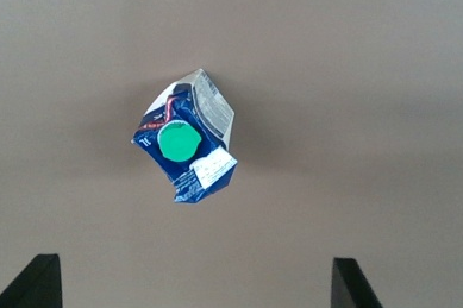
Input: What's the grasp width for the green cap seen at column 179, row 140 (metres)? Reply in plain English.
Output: The breadth of the green cap seen at column 179, row 140 is about 0.033 metres.
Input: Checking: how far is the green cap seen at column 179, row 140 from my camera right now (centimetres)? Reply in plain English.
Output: The green cap seen at column 179, row 140 is at a depth of 37.7 centimetres.
